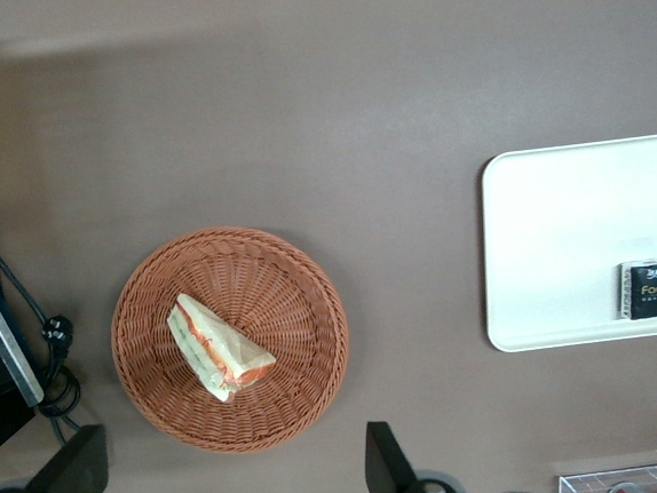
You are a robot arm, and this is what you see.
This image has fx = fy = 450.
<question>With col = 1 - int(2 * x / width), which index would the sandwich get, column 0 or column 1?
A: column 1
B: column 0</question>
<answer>A</answer>
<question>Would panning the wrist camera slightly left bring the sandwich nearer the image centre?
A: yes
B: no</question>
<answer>A</answer>
